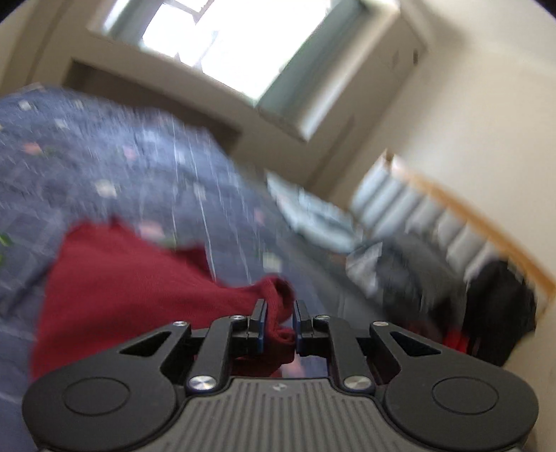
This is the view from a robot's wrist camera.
How much further from the camera does the padded headboard at x=438, y=217 appear to be than the black bag at x=498, y=309?
Depth difference is 0.72 meters.
Find the real distance, not the image one, between the black bag at x=498, y=309 and the blue patterned bedspread at x=100, y=174.
My estimate is 1.18 meters.
At what distance from the camera does the surface at x=80, y=113 appear?
0.65 meters, roughly.
Please compute the straight-line distance between the padded headboard at x=438, y=217 and the surface at x=80, y=113.
Somewhere around 1.77 meters.
Which one is farther, camera-wise: the blue patterned bedspread at x=100, y=174 or the surface at x=144, y=81?
The surface at x=144, y=81.
